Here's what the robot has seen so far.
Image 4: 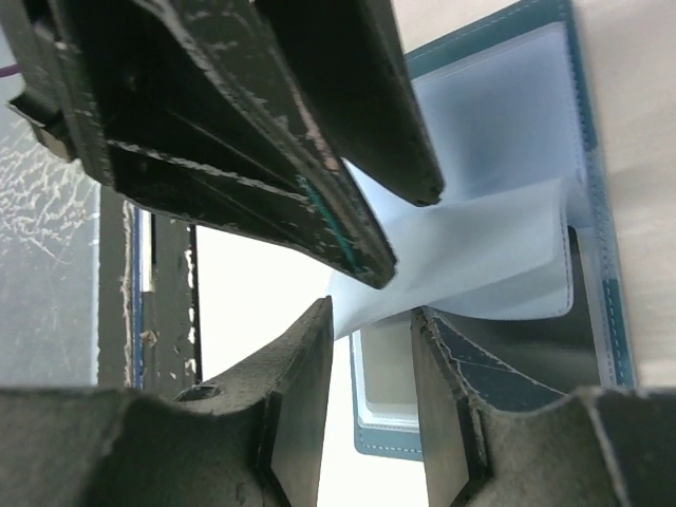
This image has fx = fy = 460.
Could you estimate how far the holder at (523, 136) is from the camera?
~15.6 cm

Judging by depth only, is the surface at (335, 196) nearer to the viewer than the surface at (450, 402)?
no

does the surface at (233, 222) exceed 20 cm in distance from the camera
no

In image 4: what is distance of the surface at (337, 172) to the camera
~10.4 cm

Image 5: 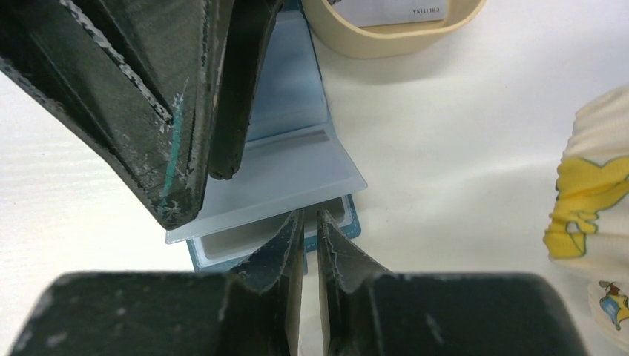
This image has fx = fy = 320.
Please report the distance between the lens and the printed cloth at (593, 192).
~9.2 cm

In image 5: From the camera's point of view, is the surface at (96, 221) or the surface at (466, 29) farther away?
the surface at (466, 29)

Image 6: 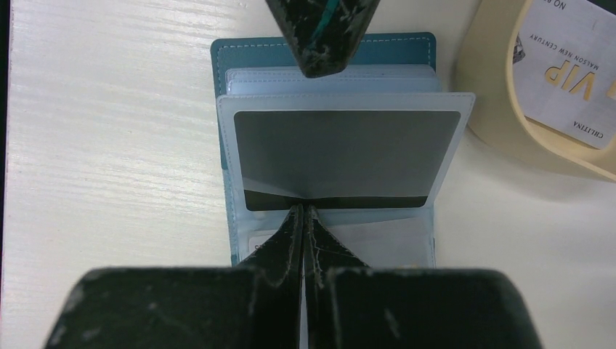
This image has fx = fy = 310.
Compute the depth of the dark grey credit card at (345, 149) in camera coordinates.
~12.8 cm

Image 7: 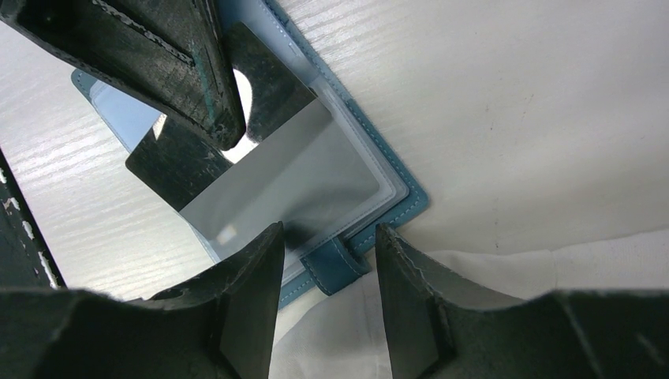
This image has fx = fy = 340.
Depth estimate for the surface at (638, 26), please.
~12.7 cm

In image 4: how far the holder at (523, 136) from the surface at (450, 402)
~11.5 cm

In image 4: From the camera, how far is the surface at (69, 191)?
~41.6 cm

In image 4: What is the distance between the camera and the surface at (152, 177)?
~12.8 cm

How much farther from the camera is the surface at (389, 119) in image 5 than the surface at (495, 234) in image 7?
6.0 cm

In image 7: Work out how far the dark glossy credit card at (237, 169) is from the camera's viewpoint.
~15.4 cm

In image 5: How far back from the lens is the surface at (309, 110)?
~19.1 cm

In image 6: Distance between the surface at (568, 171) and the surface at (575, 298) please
~9.0 cm

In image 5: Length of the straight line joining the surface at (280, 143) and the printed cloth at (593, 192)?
~14.0 cm

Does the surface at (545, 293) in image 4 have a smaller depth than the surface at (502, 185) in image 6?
yes

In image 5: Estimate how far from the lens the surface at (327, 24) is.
~17.1 cm

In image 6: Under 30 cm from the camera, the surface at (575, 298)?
yes

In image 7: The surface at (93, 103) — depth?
~17.3 cm

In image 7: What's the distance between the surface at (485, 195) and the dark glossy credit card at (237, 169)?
~11.0 cm

